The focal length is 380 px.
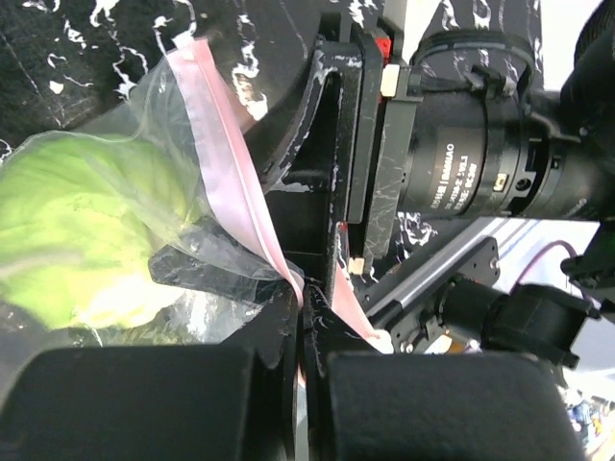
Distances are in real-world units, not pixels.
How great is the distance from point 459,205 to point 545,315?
24.6cm

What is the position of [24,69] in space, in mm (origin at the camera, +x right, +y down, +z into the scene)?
(-150, -87, 196)

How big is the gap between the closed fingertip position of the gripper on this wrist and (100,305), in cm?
12.5

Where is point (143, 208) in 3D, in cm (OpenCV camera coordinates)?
(-8.9, -1.4, 20.2)

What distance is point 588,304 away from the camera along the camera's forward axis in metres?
0.325

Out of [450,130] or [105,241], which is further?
[105,241]

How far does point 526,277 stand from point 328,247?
0.536 metres

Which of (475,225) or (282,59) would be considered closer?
(282,59)

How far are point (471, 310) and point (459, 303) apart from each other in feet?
0.053

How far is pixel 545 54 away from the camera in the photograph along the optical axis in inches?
18.19

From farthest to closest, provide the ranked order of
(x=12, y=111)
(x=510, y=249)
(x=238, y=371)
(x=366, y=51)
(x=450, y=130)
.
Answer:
(x=510, y=249) > (x=12, y=111) > (x=450, y=130) > (x=366, y=51) > (x=238, y=371)

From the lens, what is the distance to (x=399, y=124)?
0.125 meters

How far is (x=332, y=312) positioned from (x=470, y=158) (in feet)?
0.293

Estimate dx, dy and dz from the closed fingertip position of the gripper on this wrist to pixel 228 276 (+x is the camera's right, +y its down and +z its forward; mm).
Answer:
(-33, -1, 13)

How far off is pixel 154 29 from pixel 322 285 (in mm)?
192

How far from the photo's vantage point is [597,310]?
31.8 cm

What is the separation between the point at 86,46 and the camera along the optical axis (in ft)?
0.682

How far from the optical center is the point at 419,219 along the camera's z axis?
1.315ft

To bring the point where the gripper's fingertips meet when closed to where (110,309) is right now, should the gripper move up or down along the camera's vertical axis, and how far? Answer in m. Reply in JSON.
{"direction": "down", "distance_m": 0.022}

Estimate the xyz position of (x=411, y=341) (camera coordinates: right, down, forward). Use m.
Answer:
(0.117, 0.122, 0.425)

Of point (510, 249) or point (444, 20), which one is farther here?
point (510, 249)

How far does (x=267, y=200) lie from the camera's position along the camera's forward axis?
0.141 m

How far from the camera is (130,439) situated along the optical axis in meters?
0.029

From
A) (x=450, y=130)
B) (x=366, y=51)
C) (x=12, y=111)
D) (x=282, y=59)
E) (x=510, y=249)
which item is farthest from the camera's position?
(x=510, y=249)

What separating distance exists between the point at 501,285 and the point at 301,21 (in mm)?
435

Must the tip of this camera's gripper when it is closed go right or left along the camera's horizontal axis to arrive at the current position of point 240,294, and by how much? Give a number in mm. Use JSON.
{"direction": "left", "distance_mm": 27}

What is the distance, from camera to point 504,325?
1.170 feet
